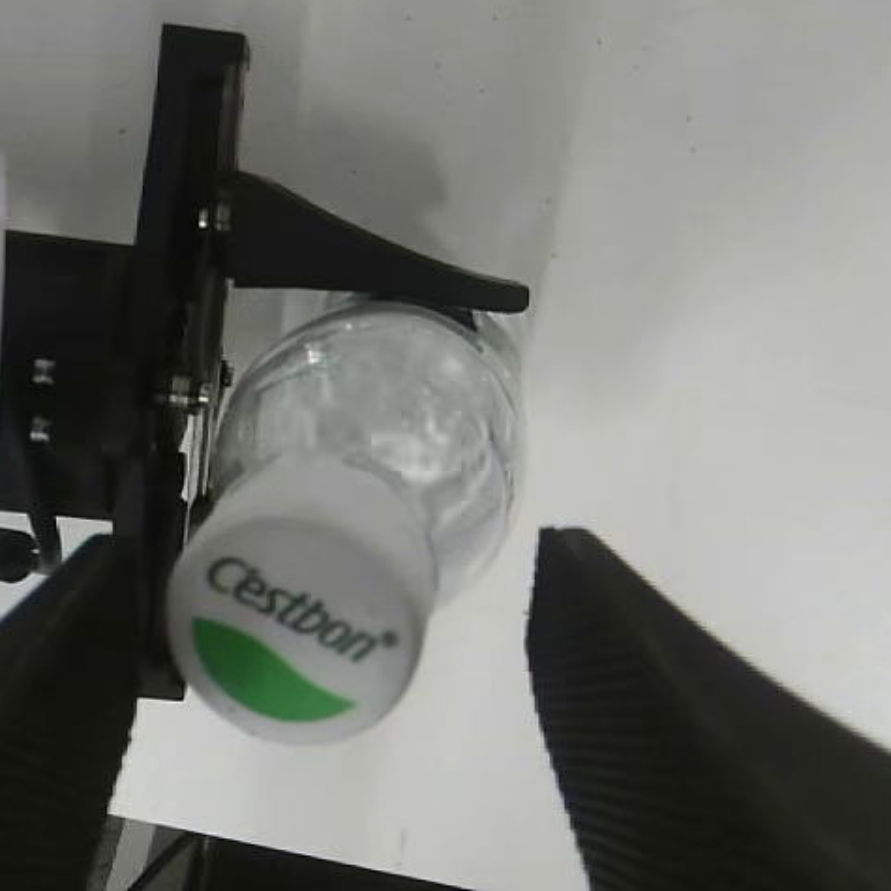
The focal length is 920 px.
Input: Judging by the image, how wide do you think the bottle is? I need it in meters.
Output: 0.05m
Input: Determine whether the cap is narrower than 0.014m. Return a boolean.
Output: false
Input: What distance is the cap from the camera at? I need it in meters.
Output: 0.11m
